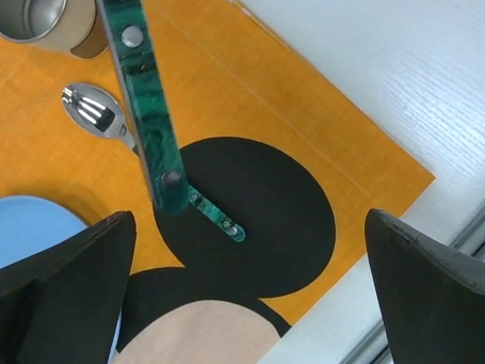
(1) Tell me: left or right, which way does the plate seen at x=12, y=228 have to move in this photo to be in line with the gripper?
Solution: Right
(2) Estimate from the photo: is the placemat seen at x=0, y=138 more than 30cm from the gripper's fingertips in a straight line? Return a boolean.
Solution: True
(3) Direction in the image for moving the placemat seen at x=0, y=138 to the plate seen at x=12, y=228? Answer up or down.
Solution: Down
